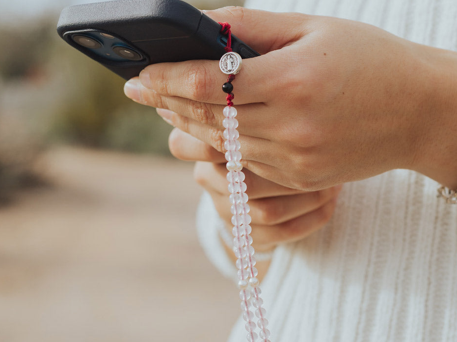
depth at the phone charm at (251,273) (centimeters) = 44
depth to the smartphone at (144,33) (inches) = 16
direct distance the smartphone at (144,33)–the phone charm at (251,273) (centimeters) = 12
